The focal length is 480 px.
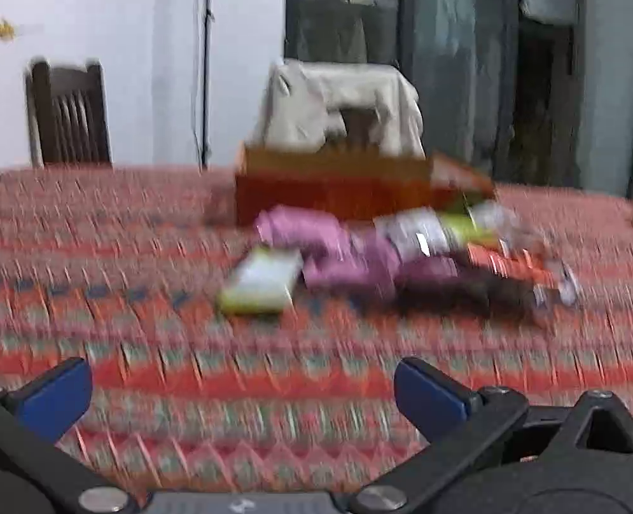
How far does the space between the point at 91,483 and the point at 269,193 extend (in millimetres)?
489

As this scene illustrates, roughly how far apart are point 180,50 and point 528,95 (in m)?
2.420

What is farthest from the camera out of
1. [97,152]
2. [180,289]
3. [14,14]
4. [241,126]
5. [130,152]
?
[241,126]

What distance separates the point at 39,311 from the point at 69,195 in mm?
371

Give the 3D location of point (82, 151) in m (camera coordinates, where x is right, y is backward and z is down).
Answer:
(-0.613, -1.127, -0.282)

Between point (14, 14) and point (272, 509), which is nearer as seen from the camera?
point (272, 509)

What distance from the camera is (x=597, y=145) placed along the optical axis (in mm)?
2373

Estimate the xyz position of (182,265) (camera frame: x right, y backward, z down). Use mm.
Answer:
(-125, -434, 8)

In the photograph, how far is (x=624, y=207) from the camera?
0.887 meters

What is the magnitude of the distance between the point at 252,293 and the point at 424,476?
11.79 inches

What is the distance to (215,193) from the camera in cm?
69.2

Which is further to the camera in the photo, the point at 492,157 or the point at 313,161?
the point at 492,157

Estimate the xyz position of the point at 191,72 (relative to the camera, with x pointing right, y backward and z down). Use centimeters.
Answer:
(-54.0, -196.2, -83.0)

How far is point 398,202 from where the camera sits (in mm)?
558

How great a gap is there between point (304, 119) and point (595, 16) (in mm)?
1987

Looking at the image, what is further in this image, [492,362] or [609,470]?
[492,362]

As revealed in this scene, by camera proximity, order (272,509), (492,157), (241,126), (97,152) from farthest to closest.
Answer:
1. (492,157)
2. (241,126)
3. (97,152)
4. (272,509)

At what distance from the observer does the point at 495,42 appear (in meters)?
2.446

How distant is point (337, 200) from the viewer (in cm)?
54.8

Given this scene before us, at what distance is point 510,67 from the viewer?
2.179 m

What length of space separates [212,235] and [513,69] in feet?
7.301

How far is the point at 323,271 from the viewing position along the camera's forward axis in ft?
1.346

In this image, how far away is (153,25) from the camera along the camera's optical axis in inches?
72.78
